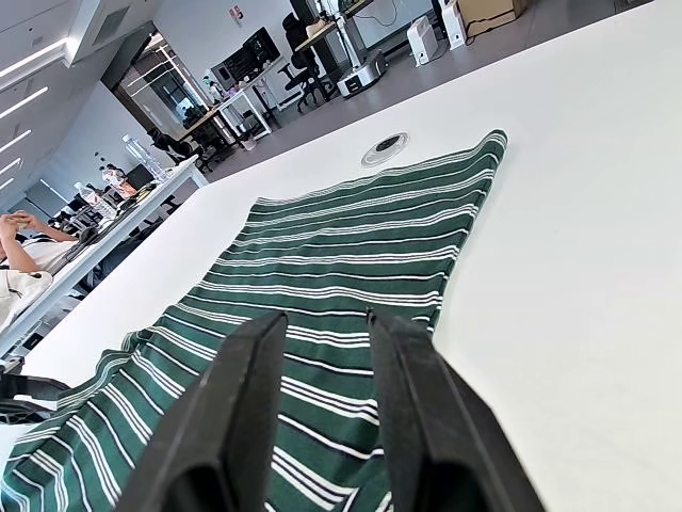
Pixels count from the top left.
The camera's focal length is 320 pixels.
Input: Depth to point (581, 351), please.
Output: 137 mm
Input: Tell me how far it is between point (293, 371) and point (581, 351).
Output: 155 mm
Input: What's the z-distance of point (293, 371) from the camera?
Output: 212 mm
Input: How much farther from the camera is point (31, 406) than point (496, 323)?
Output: 179 mm
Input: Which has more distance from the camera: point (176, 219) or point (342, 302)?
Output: point (176, 219)
